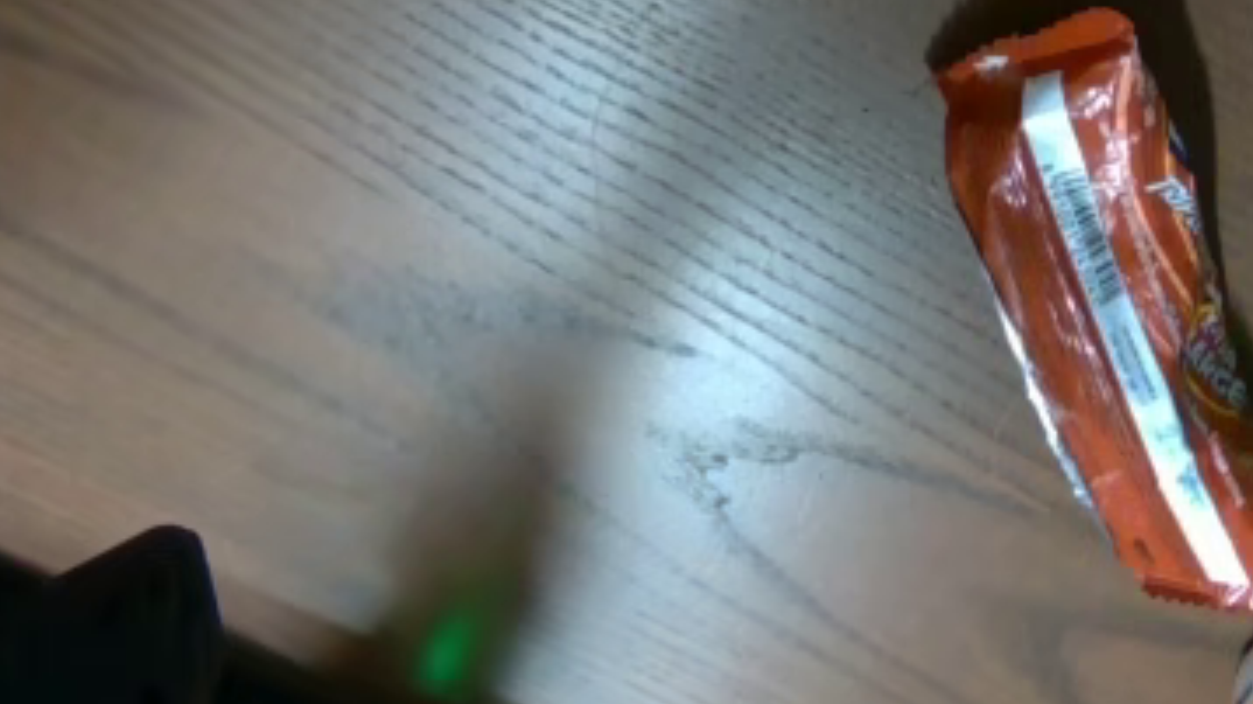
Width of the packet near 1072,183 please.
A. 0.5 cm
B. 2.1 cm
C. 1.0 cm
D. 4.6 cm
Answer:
D
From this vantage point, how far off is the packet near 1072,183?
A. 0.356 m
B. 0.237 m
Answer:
B
